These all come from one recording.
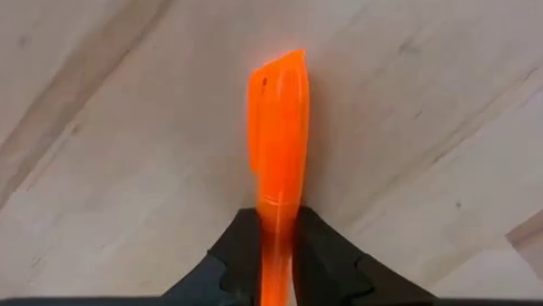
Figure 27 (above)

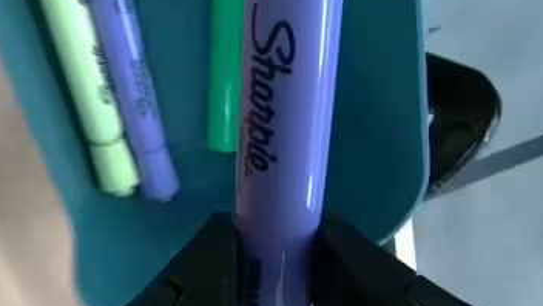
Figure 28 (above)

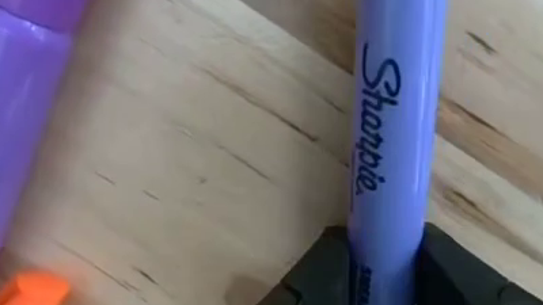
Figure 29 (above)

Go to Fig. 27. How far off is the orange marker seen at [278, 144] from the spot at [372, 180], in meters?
That's roughly 0.023 meters.
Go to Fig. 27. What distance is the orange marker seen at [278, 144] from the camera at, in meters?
Looks like 0.076 meters.
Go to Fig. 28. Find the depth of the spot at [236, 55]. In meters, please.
The spot at [236, 55] sits about 0.227 meters away.
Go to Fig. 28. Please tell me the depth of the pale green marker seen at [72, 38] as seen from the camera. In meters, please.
Roughly 0.195 meters from the viewpoint.
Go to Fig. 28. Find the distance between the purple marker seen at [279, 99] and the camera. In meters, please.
It's about 0.081 meters away.
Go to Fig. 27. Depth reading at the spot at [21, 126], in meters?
0.072 meters or so.
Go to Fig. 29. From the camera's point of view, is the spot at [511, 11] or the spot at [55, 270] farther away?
The spot at [55, 270], it's more distant.
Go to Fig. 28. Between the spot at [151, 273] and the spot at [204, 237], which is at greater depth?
The spot at [151, 273] lies farther out.
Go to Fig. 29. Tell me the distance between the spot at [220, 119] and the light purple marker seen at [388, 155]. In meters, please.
0.033 meters or so.
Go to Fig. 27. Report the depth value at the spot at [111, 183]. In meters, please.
Close to 0.074 meters.
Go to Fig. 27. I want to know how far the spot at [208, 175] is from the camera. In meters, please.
The camera is 0.076 meters from the spot at [208, 175].
